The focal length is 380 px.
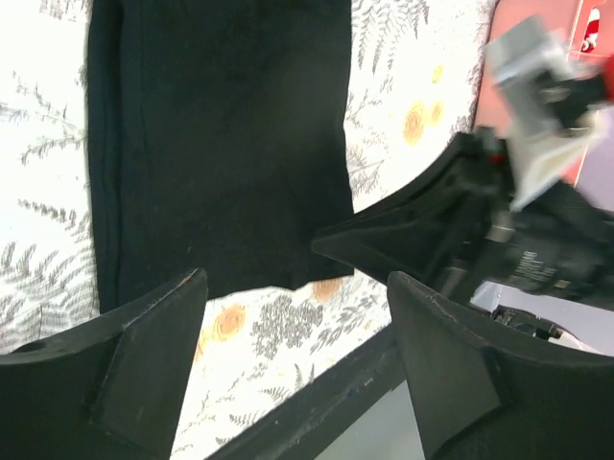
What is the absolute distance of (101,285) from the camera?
19.7 cm

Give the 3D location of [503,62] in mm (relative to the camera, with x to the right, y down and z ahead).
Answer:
(88, -74, 161)

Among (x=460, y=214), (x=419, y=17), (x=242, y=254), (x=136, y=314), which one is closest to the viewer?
(x=136, y=314)

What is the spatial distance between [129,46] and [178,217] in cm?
8.9

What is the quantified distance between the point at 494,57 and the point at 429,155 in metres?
0.24

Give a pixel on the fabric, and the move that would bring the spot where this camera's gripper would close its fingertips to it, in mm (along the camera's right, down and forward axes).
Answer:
(221, 144), offset (-44, -69, 67)

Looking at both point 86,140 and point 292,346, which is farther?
point 292,346

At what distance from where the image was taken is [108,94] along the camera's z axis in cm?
17.2

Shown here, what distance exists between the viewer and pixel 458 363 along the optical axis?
0.09 meters

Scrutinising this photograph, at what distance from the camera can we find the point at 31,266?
173mm

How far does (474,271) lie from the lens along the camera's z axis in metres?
0.21

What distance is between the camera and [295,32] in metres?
0.23

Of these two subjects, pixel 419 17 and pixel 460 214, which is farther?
pixel 419 17

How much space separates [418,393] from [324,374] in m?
0.29

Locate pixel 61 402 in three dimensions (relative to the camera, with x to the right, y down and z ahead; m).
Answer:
(-0.039, 0.027, 0.061)

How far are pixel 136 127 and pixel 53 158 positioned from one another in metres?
0.04

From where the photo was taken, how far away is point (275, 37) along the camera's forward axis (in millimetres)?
220

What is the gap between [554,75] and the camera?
147 millimetres
